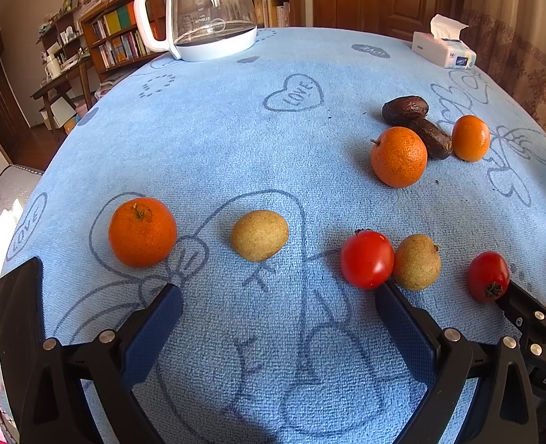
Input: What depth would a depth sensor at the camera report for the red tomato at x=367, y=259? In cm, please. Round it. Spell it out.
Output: Ten centimetres.
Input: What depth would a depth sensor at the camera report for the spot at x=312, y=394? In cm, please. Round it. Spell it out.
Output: Eight centimetres.
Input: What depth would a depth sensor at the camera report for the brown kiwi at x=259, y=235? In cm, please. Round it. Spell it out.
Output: Eleven centimetres.
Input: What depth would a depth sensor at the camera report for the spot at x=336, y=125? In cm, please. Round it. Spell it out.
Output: Eighteen centimetres.
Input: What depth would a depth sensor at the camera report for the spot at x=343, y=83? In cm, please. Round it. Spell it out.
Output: Twenty-three centimetres.
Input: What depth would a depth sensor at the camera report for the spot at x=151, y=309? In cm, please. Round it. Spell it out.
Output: Eight centimetres.
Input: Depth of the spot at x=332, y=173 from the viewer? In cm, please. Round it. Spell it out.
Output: Fifteen centimetres.
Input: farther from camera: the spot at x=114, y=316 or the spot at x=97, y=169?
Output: The spot at x=97, y=169.
